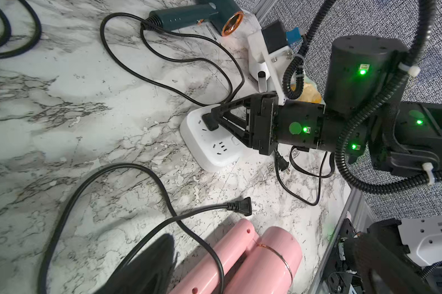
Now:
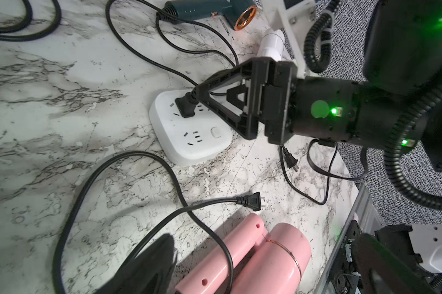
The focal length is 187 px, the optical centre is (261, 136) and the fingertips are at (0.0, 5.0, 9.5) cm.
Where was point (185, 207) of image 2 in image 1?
[174, 217]
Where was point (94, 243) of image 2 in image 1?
[81, 258]
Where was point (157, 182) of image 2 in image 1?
[145, 193]
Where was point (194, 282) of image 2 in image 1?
[184, 292]
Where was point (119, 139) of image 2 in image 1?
[105, 152]
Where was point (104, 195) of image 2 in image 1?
[90, 210]
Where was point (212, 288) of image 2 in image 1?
out of view
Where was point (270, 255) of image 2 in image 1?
[261, 259]
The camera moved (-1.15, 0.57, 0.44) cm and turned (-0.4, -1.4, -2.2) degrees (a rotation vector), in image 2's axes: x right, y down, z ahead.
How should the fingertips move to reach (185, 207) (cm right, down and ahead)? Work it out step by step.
Match in image 1: (174, 217)
Lens distortion: small
Corrected for the turn = (174, 217) rotated by (0.4, 1.4, 2.2) degrees = (177, 211)
Shift in x = 177 − 185 = -8 px, too small to triangulate
Depth by eye ≈ 21.7 cm
Right of the camera ≈ -9.0 cm
Down from the camera ≈ 7.7 cm
Offset = (right, down, depth) − fingertips = (-9.0, 7.7, 21.7) − (0.0, 5.0, 9.5) = (-9.0, 2.7, 12.2) cm
Would closing now pinch that exact spot? no
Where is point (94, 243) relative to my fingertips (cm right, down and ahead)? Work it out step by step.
Match in image 1: (81, 258)
Lens distortion: small
Corrected for the turn = (81, 258) rotated by (0.4, 1.4, 2.2) degrees = (86, 247)
Shift in x = 86 − 94 = -8 px, too small to triangulate
Depth by eye ≈ 16.9 cm
Right of the camera ≈ -15.2 cm
Down from the camera ≈ 9.0 cm
Offset = (right, down, depth) − fingertips = (-15.2, 9.0, 16.9) − (0.0, 5.0, 9.5) = (-15.2, 4.0, 7.4) cm
Would closing now pinch that exact spot? no
